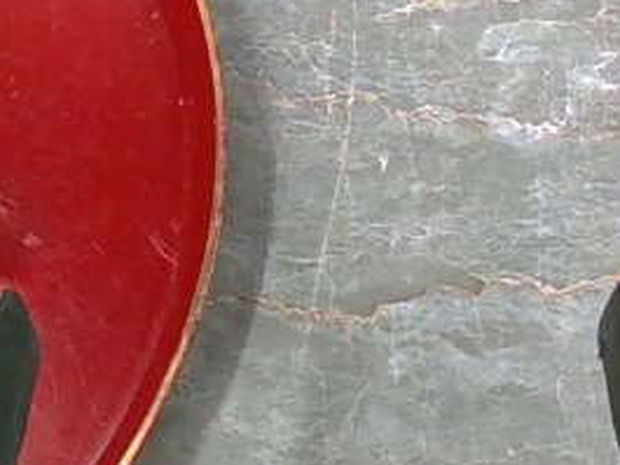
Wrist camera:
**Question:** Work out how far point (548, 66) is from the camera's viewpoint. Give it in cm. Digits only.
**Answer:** 29.2

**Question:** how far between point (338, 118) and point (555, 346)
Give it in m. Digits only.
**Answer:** 0.087

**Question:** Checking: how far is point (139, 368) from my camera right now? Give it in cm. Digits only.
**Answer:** 26.0

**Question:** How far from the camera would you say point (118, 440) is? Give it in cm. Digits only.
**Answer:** 24.8

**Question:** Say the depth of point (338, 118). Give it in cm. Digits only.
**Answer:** 28.5

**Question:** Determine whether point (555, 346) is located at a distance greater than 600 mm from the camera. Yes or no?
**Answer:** no

